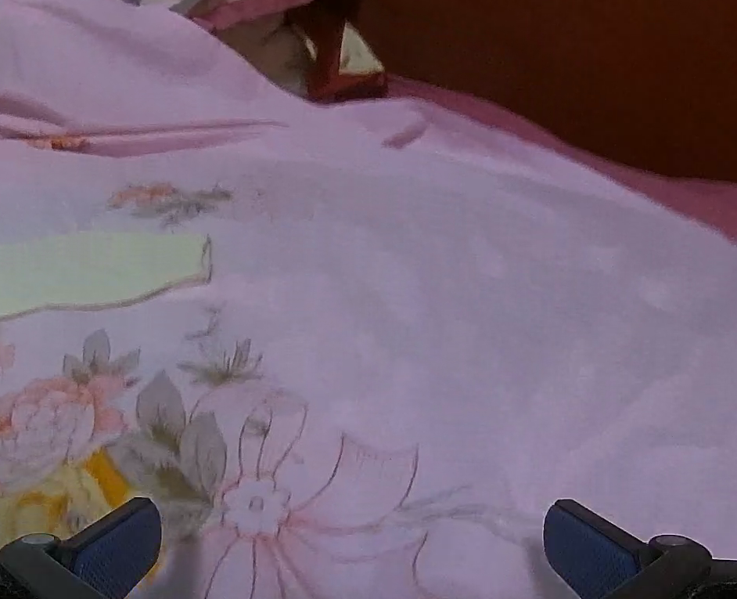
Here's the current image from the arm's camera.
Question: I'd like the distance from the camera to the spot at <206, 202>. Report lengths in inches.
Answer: About 16.6in.

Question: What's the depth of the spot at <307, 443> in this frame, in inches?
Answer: Approximately 8.0in.

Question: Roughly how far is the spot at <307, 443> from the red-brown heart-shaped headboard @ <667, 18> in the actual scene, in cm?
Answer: About 54.7cm, straight-line.

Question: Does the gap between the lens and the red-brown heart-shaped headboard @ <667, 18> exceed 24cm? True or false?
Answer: true

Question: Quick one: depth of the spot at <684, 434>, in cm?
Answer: About 21.0cm.

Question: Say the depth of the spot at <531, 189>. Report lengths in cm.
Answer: The camera is 46.5cm from the spot at <531, 189>.

